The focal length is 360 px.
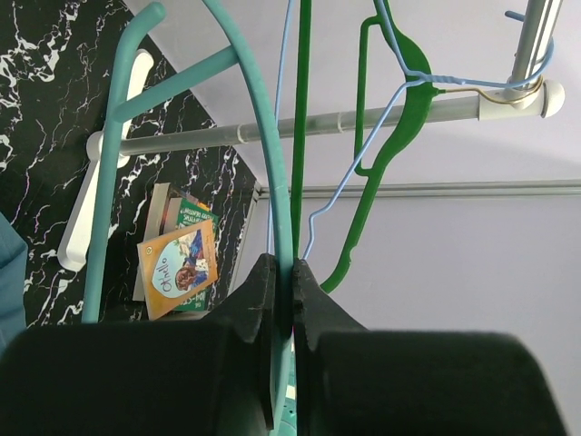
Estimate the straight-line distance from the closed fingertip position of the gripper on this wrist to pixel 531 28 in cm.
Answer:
25.5

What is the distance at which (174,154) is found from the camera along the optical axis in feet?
2.289

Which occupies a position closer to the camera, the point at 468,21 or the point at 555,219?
the point at 468,21

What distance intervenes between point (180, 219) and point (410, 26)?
492 millimetres

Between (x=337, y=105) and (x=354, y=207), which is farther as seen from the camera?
(x=354, y=207)

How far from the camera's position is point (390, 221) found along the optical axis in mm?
933

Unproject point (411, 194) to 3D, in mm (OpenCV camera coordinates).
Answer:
(314, -69, 926)

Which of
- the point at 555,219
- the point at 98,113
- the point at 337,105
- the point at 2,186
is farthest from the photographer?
the point at 555,219

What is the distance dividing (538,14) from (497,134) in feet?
1.755

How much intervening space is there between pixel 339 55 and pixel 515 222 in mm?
570

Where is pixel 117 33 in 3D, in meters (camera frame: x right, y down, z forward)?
(-0.282, -0.305, 0.567)

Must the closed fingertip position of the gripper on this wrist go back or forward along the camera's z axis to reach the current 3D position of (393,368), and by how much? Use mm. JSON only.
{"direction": "back", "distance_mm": 111}

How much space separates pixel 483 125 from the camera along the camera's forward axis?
69.7 centimetres

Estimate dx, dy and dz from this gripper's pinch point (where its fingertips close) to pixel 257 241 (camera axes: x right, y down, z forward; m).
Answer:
(-0.098, 0.038, 0.880)

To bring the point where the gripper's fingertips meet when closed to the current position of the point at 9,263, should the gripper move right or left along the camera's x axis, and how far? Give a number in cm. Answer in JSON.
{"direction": "left", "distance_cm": 32.8}

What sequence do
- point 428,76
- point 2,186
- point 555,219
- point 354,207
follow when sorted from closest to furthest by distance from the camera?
point 428,76 → point 2,186 → point 555,219 → point 354,207

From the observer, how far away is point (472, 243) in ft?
2.750

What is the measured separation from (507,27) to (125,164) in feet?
2.061

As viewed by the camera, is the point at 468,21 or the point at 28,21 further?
the point at 468,21

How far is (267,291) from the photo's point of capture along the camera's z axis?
0.345 feet

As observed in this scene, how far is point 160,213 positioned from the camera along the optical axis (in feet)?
2.053

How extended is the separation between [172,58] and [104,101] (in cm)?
19.4

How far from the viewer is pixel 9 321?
1.351 ft

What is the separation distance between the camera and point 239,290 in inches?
4.10

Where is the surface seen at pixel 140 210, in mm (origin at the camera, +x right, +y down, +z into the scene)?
(-265, -19, 616)

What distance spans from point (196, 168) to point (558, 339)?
30.52 inches

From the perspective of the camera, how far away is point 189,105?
738mm
